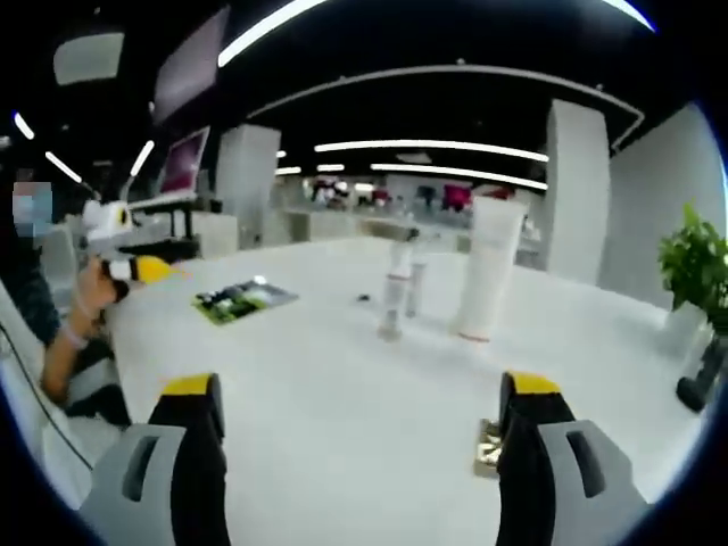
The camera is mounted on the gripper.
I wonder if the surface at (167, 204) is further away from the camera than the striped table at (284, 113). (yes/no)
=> Not in frame
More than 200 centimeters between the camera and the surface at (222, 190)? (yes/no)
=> Yes
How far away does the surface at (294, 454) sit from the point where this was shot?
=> 13.3 centimeters
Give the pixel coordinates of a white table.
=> (341, 410)
